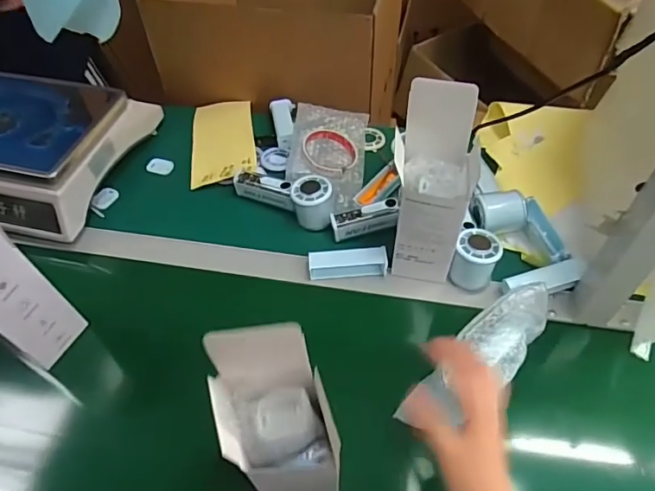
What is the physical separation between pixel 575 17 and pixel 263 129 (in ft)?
2.365

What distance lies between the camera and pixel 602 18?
0.981m

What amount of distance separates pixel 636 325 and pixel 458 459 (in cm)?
34.4

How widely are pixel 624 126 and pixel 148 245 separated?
640 mm

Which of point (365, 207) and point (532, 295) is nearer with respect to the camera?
point (532, 295)

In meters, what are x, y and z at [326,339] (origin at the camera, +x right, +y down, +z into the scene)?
(-0.002, 0.155, 0.813)

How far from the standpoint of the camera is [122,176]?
778 mm

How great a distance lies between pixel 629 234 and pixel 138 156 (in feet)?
2.294

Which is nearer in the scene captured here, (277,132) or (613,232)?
(613,232)

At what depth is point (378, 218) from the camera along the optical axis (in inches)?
26.51

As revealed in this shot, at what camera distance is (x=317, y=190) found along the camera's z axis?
0.662m

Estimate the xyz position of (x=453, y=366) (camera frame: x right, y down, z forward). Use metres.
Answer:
(0.106, 0.102, 0.417)

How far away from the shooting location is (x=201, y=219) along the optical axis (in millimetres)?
738

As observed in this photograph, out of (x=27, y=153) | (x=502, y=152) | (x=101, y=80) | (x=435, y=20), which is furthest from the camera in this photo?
(x=435, y=20)

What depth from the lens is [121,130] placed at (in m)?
0.744

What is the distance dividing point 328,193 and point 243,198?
147mm

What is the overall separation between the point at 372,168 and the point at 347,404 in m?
0.384

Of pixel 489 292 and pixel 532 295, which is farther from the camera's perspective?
pixel 489 292

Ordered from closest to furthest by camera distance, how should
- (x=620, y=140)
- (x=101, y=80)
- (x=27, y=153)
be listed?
(x=620, y=140) → (x=27, y=153) → (x=101, y=80)

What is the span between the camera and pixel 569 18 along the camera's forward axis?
106.5 cm

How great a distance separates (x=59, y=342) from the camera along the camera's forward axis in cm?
58.6

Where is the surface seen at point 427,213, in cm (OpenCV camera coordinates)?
(11.1, -3.5, 55.0)

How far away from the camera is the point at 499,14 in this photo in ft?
4.097
